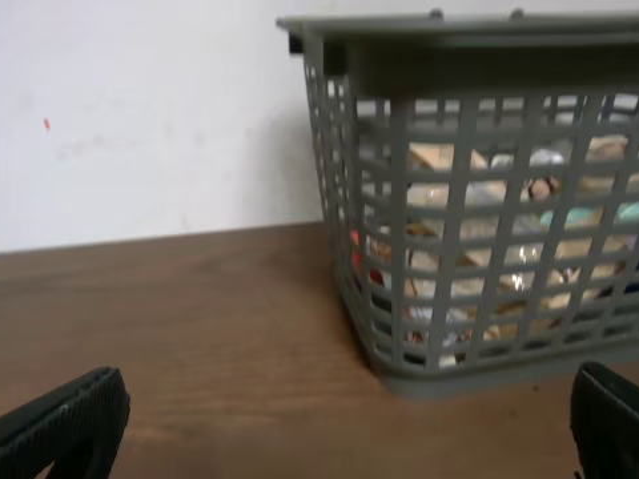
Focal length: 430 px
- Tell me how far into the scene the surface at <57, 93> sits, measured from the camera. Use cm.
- around 52.7 cm
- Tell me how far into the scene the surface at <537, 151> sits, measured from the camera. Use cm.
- around 24.9 cm
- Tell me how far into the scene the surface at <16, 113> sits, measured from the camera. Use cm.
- around 52.9 cm
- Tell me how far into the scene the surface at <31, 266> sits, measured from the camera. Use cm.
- around 56.5 cm
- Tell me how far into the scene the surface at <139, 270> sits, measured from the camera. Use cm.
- around 55.1 cm
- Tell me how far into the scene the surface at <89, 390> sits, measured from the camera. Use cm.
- around 7.9 cm
